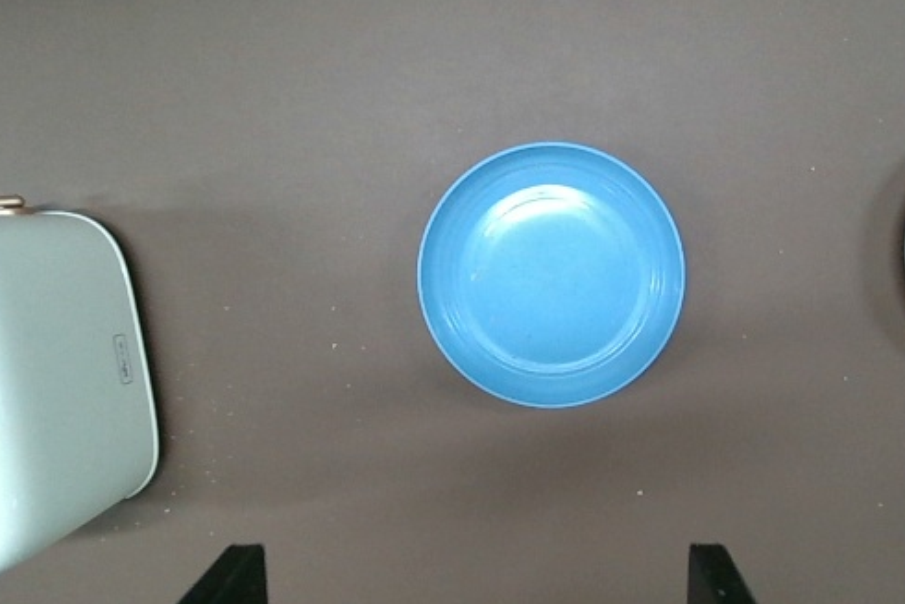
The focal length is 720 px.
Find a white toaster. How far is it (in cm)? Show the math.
Position in the image: (32, 309)
Endpoints: (43, 211), (43, 547)
Apparent span = 547 - 211 = 336 px
Physical span ~ 22.8 cm
Distance from the camera = focal length * physical span / apparent span = 720 * 22.8 / 336 = 48.9 cm
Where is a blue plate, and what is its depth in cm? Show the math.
Position in the image: (549, 266)
Endpoints: (418, 275), (684, 275)
Apparent span = 684 - 418 = 266 px
Physical span ~ 19.9 cm
Distance from the camera = focal length * physical span / apparent span = 720 * 19.9 / 266 = 53.9 cm
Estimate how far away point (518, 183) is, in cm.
53.9
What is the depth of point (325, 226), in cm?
55.8
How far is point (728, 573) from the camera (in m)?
0.13
